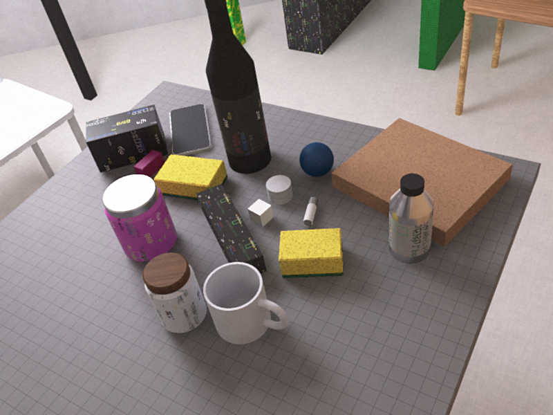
distance the cylinder at (279, 189) to the cube at (260, 212) (m) = 0.054
distance the bottle at (236, 95) to the spot at (207, 355) (m) = 0.385
distance the spot at (12, 91) to the box at (431, 158) (m) = 1.578
distance the spot at (270, 293) to the spot at (471, 144) (m) = 1.558
distance the spot at (436, 154) to the spot at (265, 310) (m) = 0.384
the cube at (260, 212) distance from viewpoint (m) = 0.857
the cylinder at (279, 189) range from camera (m) = 0.885
camera-to-box at (431, 158) distance (m) = 0.885
